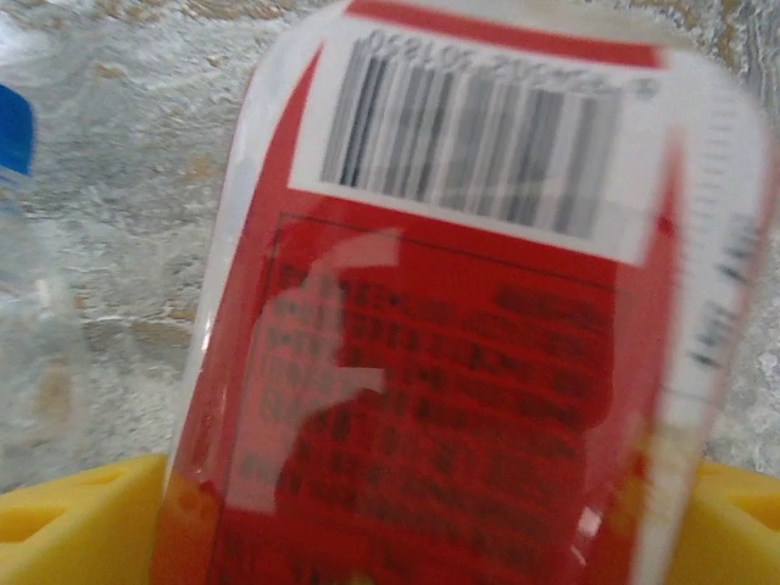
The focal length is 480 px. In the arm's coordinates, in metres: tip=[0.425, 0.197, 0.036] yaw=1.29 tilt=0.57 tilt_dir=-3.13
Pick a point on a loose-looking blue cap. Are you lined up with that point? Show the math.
Loose-looking blue cap: at (17, 152)
Spot straight below the gripper: (397, 473)
Offset right in the picture: about -0.076 m
Offset up in the picture: about 0.065 m
Picture right, in the arm's axes = (cos(yaw), sin(yaw)) = (cos(1.29), sin(1.29)) = (0.277, 0.961)
Picture up, in the arm's axes = (-sin(yaw), cos(yaw)) = (-0.961, 0.277)
Move = offset right * picture right + offset up * picture up = -0.076 * (0.277, 0.961) + 0.065 * (-0.961, 0.277) = (-0.084, -0.055) m
Target = tip + move = (0.425, 0.197) + (-0.084, -0.055) = (0.341, 0.142) m
Distance to move = sqrt((-0.084)^2 + (-0.055)^2) = 0.100 m
Lined up (within 0.02 m)? 0.100 >= 0.02, so no
